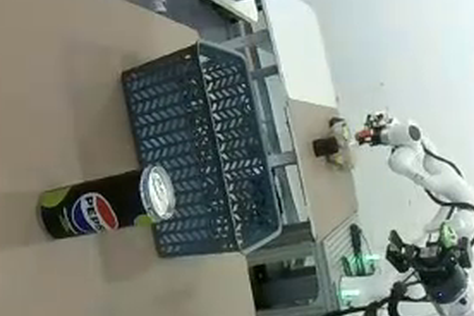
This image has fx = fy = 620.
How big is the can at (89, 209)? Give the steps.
Real size ≈ 15.0 cm
Edge pixels: (41, 221), (173, 189)
Size in the image = sqrt((173 - 41)^2 + (221 - 189)^2) = 136 px
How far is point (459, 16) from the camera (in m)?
4.044
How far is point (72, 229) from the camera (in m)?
0.650
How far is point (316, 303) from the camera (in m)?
2.873
